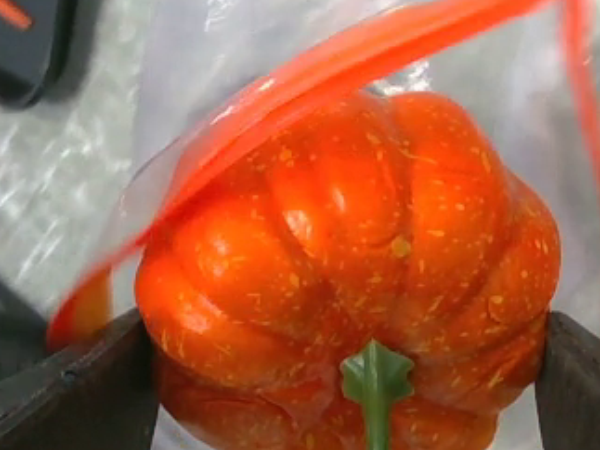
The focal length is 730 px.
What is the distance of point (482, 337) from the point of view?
0.13m

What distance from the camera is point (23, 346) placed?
0.15m

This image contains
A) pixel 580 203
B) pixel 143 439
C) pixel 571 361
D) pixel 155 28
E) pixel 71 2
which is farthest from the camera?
pixel 71 2

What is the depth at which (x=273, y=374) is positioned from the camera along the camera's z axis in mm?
127

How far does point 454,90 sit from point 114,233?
0.23 meters

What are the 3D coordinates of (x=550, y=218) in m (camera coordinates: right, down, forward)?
(0.048, -0.001, 0.135)

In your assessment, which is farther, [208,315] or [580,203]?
[580,203]

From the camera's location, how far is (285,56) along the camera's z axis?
35.1cm

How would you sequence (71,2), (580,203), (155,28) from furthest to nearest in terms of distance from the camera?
(71,2)
(155,28)
(580,203)

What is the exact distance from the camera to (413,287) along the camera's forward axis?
0.396 feet

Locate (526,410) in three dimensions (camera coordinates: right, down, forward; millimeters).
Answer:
(97, 79, 303)

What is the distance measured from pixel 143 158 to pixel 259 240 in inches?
12.17

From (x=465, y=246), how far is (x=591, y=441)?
0.04 metres

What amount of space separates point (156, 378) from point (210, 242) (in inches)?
1.40

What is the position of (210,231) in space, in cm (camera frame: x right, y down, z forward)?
(-1.4, 0.1, 12.1)

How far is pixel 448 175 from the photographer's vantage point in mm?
121

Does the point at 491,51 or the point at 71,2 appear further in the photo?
the point at 71,2

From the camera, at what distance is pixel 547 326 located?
0.13 meters

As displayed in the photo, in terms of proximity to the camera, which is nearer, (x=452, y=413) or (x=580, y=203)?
(x=452, y=413)

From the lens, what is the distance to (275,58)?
1.162ft

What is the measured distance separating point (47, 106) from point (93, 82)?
4.4 cm

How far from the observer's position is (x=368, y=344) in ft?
0.43

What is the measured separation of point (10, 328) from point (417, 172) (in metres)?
0.09
